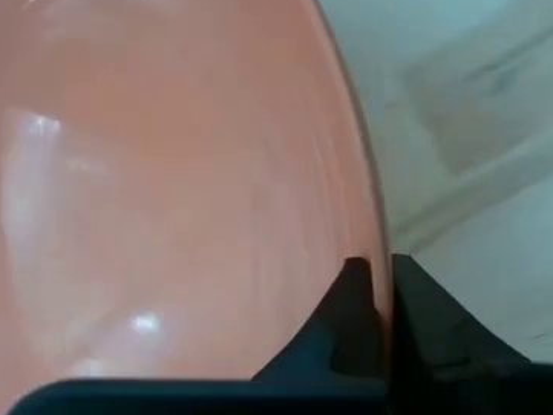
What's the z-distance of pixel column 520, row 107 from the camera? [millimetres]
163 mm

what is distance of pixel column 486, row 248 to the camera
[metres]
0.169 m

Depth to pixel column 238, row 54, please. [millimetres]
131 mm

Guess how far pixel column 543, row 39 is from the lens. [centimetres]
15.9 cm

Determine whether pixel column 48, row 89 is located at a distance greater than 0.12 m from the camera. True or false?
true

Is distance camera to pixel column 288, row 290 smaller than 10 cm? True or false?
false

